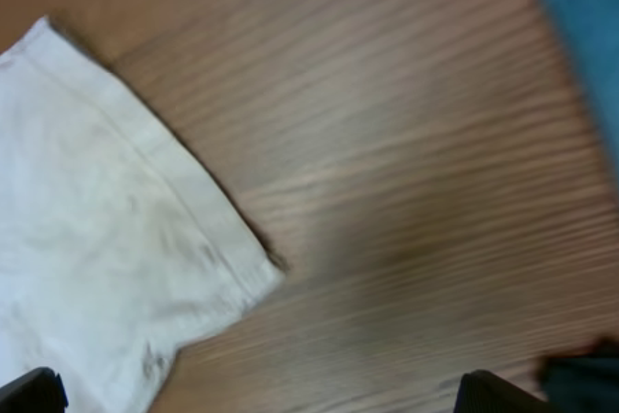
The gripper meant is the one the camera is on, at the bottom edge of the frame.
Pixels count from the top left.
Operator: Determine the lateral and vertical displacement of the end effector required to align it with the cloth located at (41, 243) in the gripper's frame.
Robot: Go 17.5 cm to the left and 8.5 cm down.
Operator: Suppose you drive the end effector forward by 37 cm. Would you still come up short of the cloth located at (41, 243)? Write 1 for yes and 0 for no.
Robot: 0
